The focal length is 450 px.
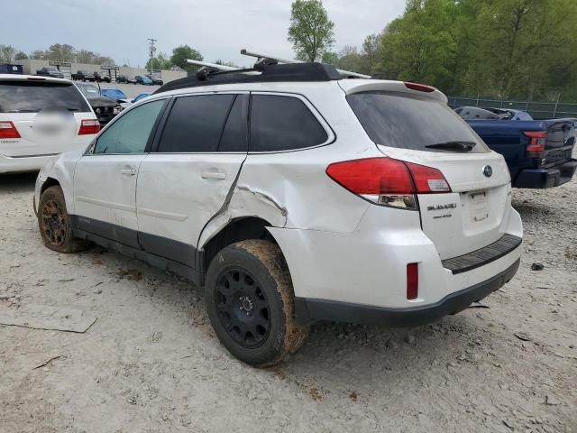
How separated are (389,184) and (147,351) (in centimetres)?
190

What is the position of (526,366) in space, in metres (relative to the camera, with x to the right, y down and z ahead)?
(1.54, 0.97, 2.88)

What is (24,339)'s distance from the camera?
9.83 feet

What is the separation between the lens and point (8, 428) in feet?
7.22

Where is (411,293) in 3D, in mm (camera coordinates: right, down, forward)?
(595, 373, 2156)

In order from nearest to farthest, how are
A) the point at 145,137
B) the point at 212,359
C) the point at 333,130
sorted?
the point at 333,130, the point at 212,359, the point at 145,137

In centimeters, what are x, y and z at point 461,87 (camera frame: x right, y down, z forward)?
(1691, -1258, 4369)

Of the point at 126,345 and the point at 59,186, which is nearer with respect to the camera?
the point at 126,345

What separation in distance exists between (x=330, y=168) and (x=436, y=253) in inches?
27.0

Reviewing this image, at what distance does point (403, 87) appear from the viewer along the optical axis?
110 inches

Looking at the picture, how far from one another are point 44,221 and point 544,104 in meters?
35.0

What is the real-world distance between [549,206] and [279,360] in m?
6.65

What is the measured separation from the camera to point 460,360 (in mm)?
2918

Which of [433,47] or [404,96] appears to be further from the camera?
[433,47]

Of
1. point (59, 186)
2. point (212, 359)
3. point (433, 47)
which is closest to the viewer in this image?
point (212, 359)

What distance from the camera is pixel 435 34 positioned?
142ft

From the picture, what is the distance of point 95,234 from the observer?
4.08 metres

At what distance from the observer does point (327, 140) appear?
2.41 m

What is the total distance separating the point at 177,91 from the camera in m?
3.43

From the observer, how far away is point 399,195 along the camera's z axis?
85.8 inches

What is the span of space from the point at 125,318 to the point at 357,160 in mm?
2173

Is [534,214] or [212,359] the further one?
[534,214]

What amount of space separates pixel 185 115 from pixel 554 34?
40.5 m
